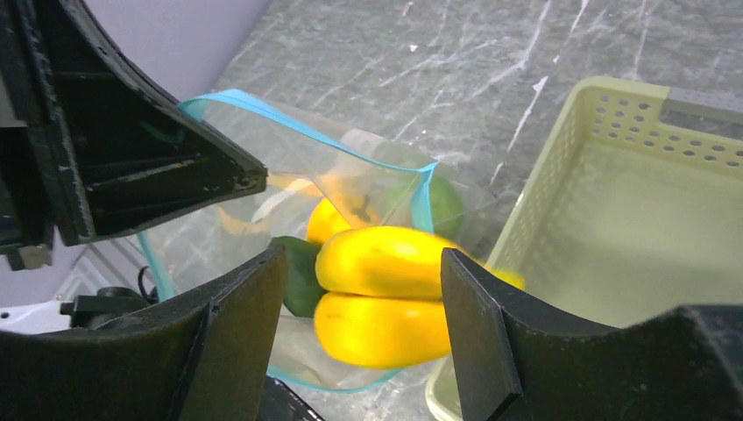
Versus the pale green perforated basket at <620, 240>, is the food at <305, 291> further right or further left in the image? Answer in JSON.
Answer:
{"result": "left"}
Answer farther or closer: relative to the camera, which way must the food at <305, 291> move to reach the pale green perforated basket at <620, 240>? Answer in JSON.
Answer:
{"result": "farther"}
